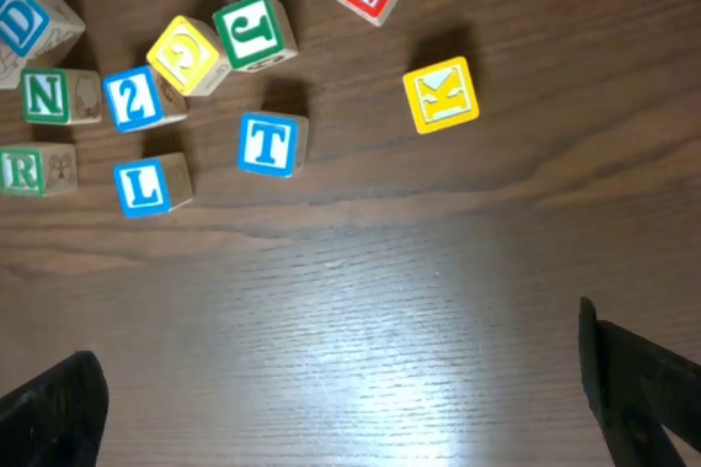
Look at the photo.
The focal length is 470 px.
Relative to the camera, the yellow block at (x=439, y=86) sits at a depth of 226 millimeters.
From the image, the width of the yellow block at (x=439, y=86) is estimated at 31 millimeters.
